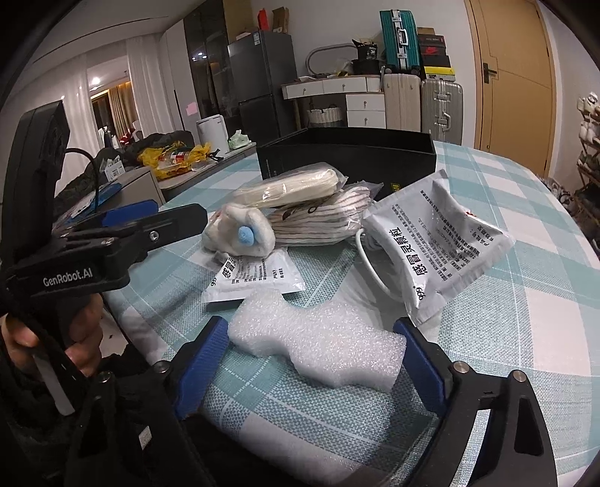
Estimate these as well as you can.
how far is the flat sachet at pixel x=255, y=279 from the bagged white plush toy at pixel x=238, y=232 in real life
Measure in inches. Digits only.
1.4
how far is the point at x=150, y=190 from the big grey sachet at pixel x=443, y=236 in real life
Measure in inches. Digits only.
33.0
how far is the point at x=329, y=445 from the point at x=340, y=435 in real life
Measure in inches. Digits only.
0.3
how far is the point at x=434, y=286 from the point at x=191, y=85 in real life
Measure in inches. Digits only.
139.0
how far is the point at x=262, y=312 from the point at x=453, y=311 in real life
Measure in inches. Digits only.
4.7
